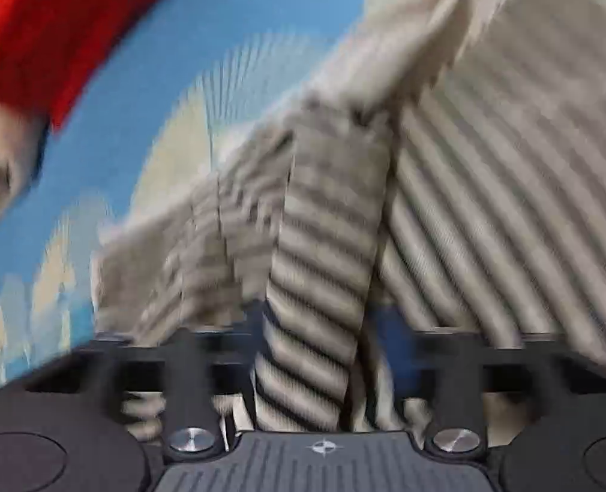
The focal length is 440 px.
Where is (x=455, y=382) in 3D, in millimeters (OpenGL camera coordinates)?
(27, -25, -75)

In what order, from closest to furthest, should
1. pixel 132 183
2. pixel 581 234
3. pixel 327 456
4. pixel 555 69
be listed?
1. pixel 327 456
2. pixel 581 234
3. pixel 555 69
4. pixel 132 183

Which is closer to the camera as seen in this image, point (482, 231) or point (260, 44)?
point (482, 231)

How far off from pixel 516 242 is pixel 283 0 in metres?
0.338

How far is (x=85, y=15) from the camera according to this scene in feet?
1.945

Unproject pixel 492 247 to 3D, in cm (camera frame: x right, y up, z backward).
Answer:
(9.1, -0.2, -20.3)

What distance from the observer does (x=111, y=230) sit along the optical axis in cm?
48.4

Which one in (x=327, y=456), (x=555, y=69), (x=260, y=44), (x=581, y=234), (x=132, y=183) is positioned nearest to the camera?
(x=327, y=456)

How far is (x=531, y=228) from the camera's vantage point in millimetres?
193

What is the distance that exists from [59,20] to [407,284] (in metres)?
0.681

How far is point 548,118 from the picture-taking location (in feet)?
0.654

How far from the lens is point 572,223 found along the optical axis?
0.181 metres

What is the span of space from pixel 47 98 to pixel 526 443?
87.8 centimetres

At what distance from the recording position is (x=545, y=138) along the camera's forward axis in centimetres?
19.8

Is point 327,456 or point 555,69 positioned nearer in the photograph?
point 327,456

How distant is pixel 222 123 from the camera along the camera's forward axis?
399 mm

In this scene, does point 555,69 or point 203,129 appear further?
point 203,129

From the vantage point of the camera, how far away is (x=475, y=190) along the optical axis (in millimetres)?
216

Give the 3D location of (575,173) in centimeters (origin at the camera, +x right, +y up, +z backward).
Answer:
(13.0, 3.2, -18.5)

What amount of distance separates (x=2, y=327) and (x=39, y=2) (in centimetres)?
57.3

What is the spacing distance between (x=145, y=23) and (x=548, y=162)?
25.81 inches

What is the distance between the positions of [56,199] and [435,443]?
2.396 ft

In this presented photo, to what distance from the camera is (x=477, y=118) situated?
225 mm
